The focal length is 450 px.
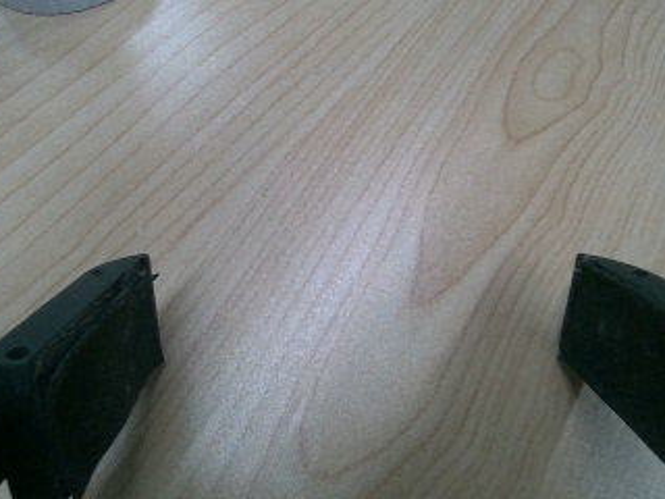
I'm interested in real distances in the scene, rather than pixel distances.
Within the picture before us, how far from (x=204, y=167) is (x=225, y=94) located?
0.087 feet

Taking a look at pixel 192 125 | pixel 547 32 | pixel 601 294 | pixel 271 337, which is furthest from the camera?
pixel 547 32

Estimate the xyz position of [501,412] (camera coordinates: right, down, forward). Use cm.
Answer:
(3.4, 3.3, 9.3)

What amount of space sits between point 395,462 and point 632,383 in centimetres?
4.3

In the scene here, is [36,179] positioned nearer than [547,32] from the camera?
Yes

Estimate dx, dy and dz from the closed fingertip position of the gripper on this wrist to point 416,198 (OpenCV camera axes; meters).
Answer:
(0.017, -0.021, 0.002)

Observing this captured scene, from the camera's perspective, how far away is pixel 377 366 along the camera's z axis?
9.7cm

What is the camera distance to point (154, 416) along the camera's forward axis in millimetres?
90

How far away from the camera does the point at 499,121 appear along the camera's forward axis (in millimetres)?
128

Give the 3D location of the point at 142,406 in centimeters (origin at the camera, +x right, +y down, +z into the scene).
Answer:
(-3.9, 3.3, 9.1)

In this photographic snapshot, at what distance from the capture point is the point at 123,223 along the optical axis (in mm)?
110

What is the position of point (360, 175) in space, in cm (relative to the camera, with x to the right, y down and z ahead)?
(0.7, -1.9, 11.9)

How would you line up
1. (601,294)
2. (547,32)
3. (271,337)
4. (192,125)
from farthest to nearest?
1. (547,32)
2. (192,125)
3. (271,337)
4. (601,294)

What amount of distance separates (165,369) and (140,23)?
11.4cm

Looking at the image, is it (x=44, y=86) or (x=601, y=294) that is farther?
(x=44, y=86)

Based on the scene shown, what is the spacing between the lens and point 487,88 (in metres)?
0.134

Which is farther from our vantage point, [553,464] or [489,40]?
[489,40]

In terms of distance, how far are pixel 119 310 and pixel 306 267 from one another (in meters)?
0.045

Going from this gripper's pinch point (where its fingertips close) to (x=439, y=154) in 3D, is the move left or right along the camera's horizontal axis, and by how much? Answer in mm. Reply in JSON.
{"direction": "right", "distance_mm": 25}

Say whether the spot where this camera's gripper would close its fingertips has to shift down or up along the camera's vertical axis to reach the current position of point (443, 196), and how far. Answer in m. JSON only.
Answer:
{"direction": "up", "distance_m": 0.021}

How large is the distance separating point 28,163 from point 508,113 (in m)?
0.134

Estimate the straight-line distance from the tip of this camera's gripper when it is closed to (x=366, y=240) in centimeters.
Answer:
1.1

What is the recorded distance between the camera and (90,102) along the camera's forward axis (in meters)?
0.128

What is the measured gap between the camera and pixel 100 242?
0.354 feet

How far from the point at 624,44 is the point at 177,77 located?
139mm

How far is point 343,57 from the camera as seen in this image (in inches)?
5.47

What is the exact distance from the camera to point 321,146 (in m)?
0.123
